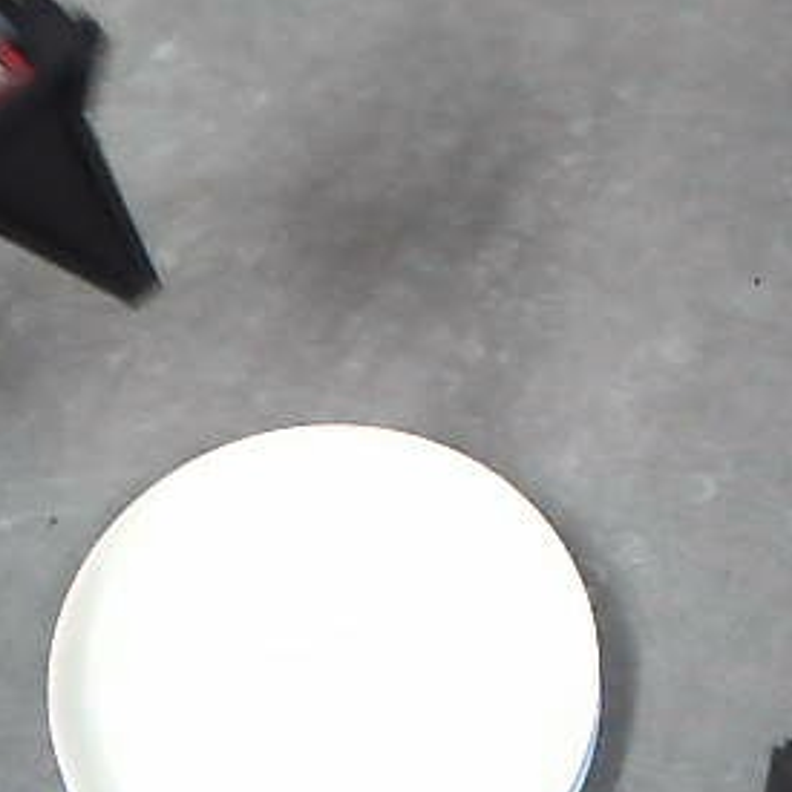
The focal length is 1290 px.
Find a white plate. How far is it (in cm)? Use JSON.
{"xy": [326, 658], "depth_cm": 50.7}
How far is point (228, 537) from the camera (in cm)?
53.4
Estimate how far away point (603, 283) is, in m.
0.619
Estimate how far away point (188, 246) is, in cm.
66.8
